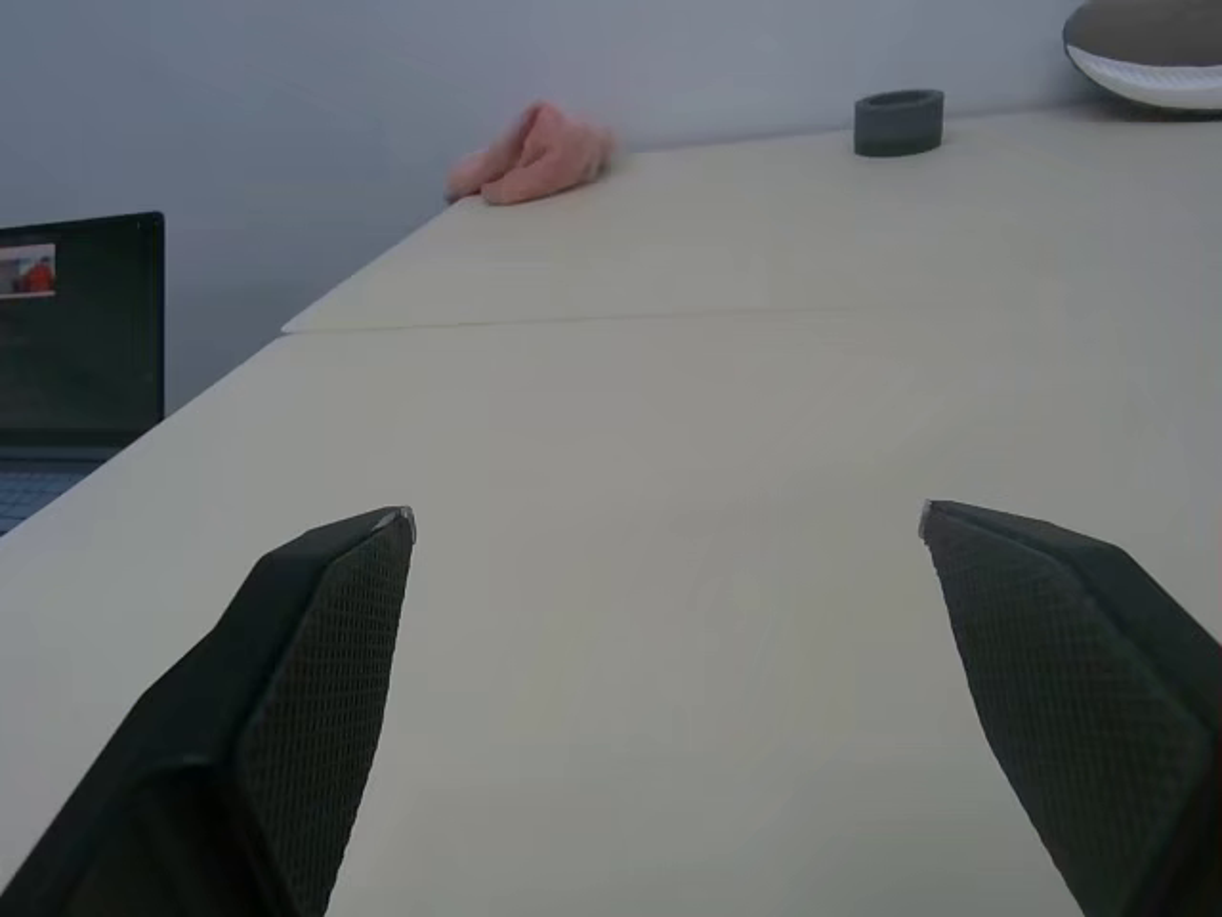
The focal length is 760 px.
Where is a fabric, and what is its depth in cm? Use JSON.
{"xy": [548, 153], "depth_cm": 63.8}
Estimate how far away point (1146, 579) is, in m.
0.070
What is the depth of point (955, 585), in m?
0.096
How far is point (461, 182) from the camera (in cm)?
69.5
